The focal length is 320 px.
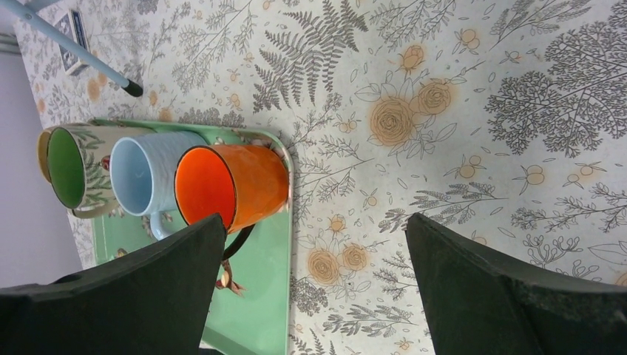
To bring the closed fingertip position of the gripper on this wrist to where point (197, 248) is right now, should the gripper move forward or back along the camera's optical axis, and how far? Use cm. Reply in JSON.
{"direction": "back", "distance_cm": 3.4}

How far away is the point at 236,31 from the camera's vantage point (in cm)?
36.7

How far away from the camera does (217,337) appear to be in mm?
456

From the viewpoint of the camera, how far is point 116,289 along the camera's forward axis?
2.78 inches

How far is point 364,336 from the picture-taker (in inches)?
13.32

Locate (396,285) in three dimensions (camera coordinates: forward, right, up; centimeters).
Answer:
(31.0, 7.8, -10.2)

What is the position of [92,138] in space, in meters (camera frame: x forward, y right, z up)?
(0.384, -0.271, 0.051)

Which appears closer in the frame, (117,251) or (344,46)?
(344,46)

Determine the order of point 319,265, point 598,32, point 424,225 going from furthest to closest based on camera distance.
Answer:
point 319,265
point 598,32
point 424,225

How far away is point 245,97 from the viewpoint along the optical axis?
0.374 m

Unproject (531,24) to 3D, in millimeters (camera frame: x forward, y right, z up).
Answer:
(226, 154, 112)

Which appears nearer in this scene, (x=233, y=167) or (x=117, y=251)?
(x=233, y=167)

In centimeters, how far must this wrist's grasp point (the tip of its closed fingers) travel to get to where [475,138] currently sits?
17.5

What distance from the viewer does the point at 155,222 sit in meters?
0.365

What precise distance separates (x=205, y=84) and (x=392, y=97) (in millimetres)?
246

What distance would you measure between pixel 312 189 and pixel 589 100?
0.239 meters

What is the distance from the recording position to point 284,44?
33.6cm

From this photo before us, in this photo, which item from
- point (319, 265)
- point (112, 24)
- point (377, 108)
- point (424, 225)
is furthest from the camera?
point (112, 24)

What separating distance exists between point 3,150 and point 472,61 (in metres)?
0.878

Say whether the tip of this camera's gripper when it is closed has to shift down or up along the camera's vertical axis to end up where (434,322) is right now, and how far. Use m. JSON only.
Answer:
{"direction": "down", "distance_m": 0.033}

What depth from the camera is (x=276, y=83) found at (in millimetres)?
349

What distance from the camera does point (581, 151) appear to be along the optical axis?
22.2 centimetres

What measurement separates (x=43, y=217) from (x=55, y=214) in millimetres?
21

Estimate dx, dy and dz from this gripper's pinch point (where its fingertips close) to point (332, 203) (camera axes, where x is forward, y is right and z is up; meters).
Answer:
(0.185, 0.017, -0.004)

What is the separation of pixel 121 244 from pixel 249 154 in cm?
40.2

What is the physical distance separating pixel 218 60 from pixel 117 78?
0.530ft
